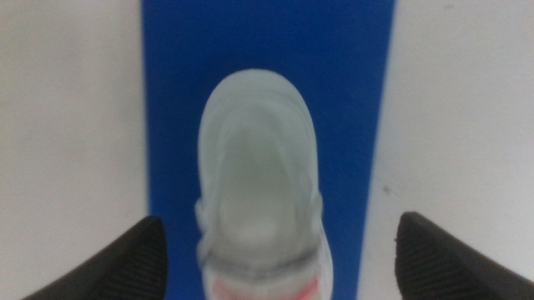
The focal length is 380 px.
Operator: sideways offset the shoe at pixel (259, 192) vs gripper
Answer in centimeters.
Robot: 0.8cm left
